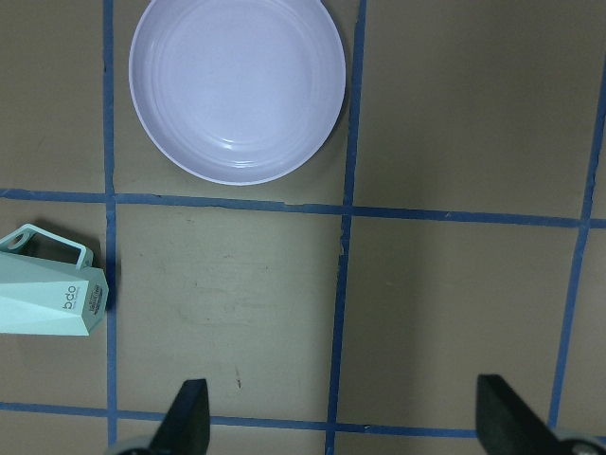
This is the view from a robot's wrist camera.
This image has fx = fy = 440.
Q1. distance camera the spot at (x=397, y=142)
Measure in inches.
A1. 17.1 inches.

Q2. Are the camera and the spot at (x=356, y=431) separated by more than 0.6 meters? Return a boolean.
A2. False

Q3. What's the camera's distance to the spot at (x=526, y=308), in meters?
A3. 0.458 meters.

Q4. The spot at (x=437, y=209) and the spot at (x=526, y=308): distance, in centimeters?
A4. 14.3 centimeters.

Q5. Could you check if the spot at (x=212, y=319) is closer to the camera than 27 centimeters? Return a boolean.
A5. False

